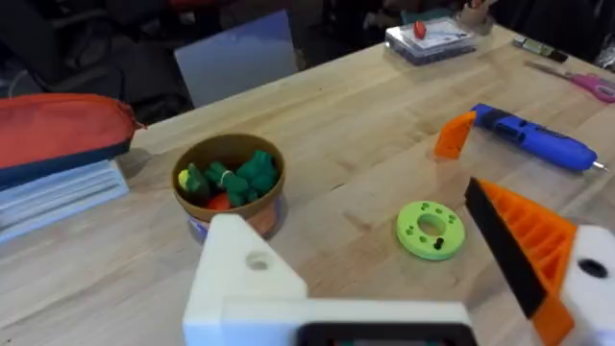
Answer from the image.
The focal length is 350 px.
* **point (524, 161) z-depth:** 59 centimetres
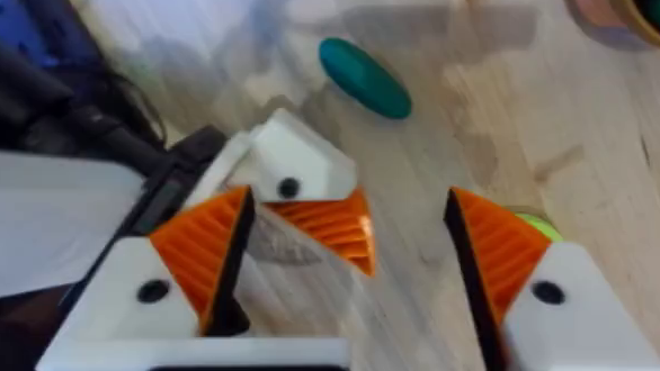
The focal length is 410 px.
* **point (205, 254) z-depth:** 14 centimetres
